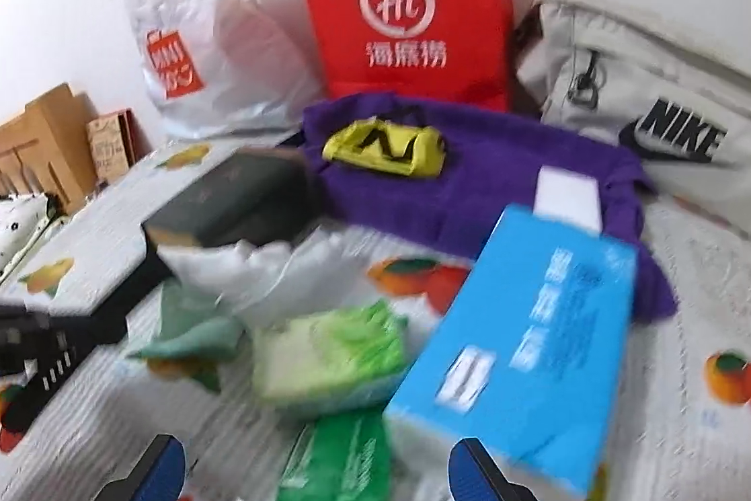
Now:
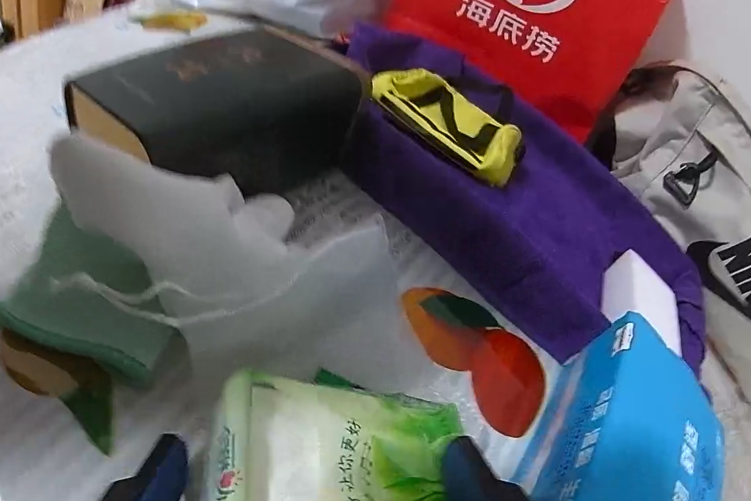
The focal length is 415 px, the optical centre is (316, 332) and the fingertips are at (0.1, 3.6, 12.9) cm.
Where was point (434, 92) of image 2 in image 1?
[371, 133]
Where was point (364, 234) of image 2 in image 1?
[316, 242]
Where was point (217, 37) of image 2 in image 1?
[214, 167]
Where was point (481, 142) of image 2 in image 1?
[410, 152]
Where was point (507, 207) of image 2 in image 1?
[442, 188]
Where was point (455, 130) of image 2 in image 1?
[391, 153]
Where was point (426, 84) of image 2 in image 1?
[362, 131]
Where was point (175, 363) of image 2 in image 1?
[247, 342]
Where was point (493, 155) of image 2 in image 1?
[415, 158]
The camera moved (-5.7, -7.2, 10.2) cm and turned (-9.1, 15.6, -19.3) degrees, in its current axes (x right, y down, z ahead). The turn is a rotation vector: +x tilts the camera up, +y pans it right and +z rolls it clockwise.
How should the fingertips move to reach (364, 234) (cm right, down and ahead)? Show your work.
Same point in image 1: (316, 242)
Lens distortion: small
Corrected for the turn = (316, 242) rotated by (9.1, -15.6, 19.3) degrees = (244, 153)
Parallax in x = 244 - 364 = -120 px
Pixels from centre = 244 - 316 = -72 px
Depth = (focal length * move right - pixels from centre * move ahead) / parallax = (415 * (-5.7) - (-72) * 10.2) / (-120) = (-2365.5 - (-734.4)) / (-120) = -1631.1 / (-120) = 13.6 cm
Right of the camera = (x - centre x) * depth / focal length = (364 - 316) * 13.6 / 415 = 1.6 cm
Down from the camera = (y - centre y) * depth / focal length = (234 - 332) * 13.6 / 415 = -3.2 cm
From the fingertips = (right, down, depth) - fingertips = (1.6, -3.2, 13.6) - (0.1, 3.6, 12.9) = (1.5, -6.8, 0.7) cm
Between the fingers? no
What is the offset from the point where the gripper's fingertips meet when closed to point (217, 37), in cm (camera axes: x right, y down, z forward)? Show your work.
Same point in image 1: (214, 167)
Lens distortion: too large to triangulate
Depth by eye ~ 16.1 cm
Right of the camera ~ -4.9 cm
Down from the camera ~ -14.5 cm
From the fingertips = (right, down, depth) - fingertips = (-4.9, -14.5, 16.1) - (0.1, 3.6, 12.9) = (-5.0, -18.1, 3.2) cm
Between the fingers? no
